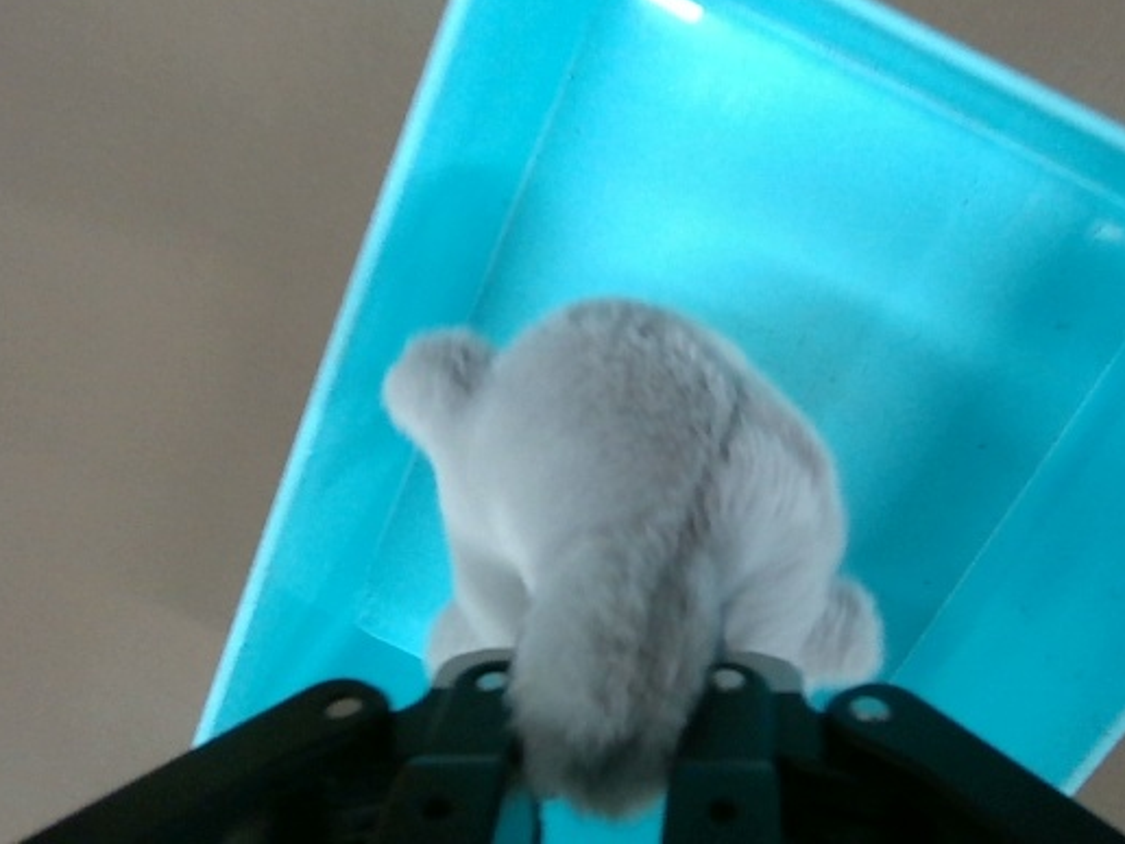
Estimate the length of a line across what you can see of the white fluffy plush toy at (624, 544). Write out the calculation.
True size ≈ 9.1 cm
Endpoints: (454, 596), (835, 480)
Size in the image = √((835 − 454)² + (596 − 480)²) = 398 px
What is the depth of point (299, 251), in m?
0.321
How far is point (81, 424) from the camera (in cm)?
35.2
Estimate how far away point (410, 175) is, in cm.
20.6
